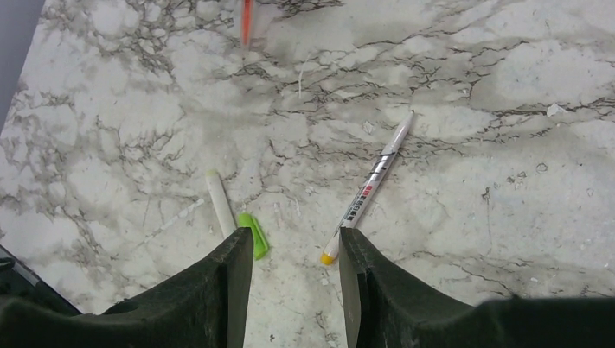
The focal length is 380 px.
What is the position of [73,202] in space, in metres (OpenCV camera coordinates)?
(-0.291, 0.036, 0.468)

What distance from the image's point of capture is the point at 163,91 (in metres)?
0.42

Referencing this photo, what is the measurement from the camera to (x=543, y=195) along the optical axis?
8.86 inches

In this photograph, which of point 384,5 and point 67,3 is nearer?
point 384,5

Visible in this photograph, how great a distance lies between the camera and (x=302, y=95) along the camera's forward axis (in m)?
0.33

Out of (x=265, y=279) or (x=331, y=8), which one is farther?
(x=331, y=8)

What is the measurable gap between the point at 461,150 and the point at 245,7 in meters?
0.26

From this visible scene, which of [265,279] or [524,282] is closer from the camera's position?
[524,282]

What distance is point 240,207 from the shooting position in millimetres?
338

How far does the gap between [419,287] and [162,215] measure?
35.0 centimetres

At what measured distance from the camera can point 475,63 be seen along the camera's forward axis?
26.1cm

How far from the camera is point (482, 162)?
9.70 inches

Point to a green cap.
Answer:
(257, 232)

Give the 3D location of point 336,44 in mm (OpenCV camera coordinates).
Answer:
(24, -110, 322)

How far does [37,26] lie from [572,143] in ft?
2.42

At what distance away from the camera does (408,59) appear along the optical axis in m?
0.29

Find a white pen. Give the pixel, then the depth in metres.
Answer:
(374, 182), 0.272 metres

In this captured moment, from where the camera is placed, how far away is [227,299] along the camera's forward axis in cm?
10.2

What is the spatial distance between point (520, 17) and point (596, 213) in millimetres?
137
